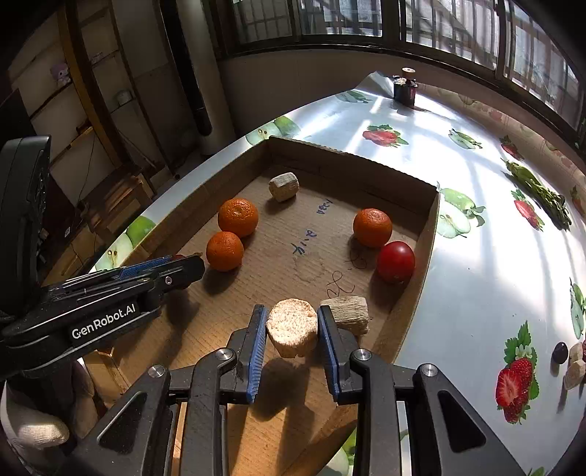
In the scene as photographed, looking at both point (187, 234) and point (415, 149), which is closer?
point (187, 234)

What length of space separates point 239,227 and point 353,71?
4.229ft

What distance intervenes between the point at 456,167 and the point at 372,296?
0.26m

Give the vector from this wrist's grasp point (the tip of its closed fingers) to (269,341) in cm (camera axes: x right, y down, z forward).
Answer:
(-1.5, 2.4, 1.7)

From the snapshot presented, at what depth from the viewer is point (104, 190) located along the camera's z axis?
945mm

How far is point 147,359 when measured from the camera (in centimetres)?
14.4

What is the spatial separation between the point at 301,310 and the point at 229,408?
0.291 feet

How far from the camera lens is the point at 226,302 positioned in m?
0.17

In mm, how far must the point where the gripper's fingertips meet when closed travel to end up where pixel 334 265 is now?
64

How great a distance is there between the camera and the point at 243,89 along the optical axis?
1424 millimetres

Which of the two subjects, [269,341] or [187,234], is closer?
[269,341]

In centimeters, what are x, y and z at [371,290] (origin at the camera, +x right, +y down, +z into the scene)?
(6.2, 2.8, 16.1)

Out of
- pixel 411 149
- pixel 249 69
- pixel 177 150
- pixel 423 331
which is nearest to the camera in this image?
pixel 423 331

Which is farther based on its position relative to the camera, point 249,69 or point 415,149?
point 249,69

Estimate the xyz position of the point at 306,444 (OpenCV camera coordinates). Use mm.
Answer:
(10, 121, 103)

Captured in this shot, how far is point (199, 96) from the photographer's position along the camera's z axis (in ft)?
4.19

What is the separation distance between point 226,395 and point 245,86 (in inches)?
75.50

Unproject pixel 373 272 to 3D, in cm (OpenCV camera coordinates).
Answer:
(6.6, 1.5, 16.9)

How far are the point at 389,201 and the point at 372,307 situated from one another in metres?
0.11

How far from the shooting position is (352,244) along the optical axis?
0.609 ft

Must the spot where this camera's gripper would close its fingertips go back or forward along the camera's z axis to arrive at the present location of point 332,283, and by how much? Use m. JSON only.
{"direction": "forward", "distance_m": 0.038}

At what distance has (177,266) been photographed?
0.14m

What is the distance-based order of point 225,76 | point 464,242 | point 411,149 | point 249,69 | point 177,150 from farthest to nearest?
point 177,150 > point 225,76 > point 249,69 > point 411,149 > point 464,242

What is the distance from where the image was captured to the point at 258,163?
254mm

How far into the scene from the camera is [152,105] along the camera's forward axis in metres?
1.23

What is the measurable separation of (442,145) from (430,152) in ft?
0.18

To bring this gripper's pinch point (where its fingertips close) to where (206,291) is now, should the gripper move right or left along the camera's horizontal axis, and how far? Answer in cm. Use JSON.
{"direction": "left", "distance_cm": 7.0}
